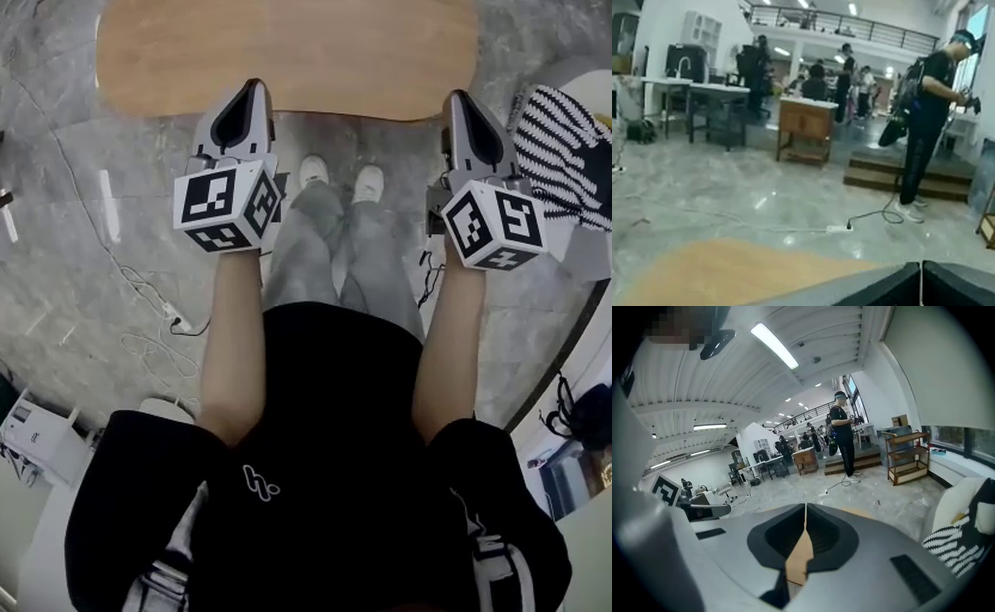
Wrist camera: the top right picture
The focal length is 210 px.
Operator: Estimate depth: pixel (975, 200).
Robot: 1.606 meters.
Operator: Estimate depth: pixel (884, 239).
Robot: 1.359 meters.
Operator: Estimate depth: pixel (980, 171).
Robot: 1.616 meters.
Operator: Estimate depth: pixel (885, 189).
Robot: 2.111 meters.
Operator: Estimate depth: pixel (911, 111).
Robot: 1.503 meters.
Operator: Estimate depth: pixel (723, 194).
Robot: 1.936 meters.
